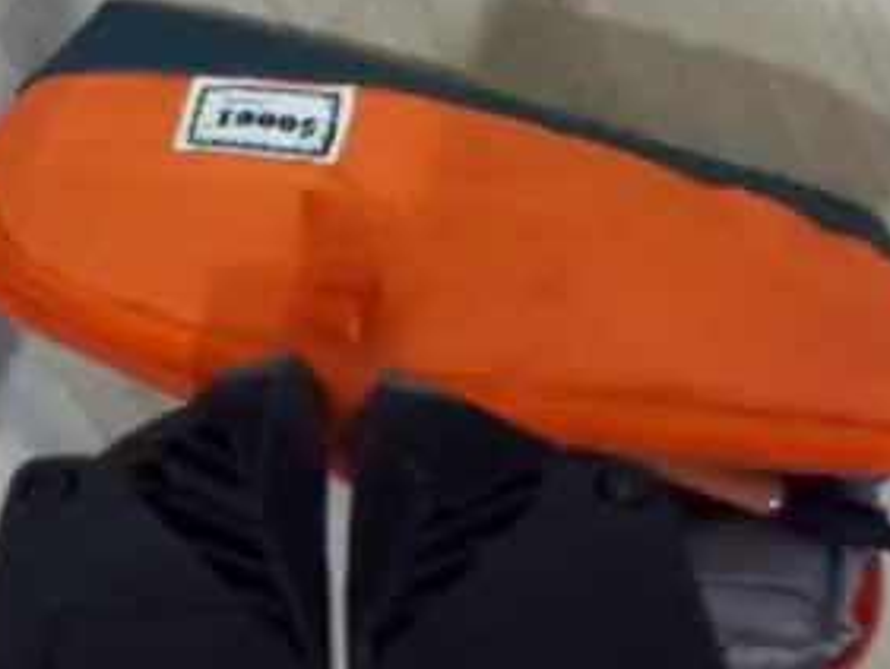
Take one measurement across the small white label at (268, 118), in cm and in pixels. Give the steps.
Real span ~ 3.5 cm
Endpoints: (184, 111), (345, 125)
Apparent span = sqrt((345 - 184)**2 + (125 - 111)**2) = 162 px
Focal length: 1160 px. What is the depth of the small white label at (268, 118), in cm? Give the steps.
Distance = focal length * real span / apparent span = 1160 * 3.5 / 162 = 25.1 cm
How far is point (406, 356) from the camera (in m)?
0.219
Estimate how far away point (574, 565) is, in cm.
12.2
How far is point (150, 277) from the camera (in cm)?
23.1
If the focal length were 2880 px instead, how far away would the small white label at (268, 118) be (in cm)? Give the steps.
Distance = focal length * real span / apparent span = 2880 * 3.5 / 162 = 62.2 cm
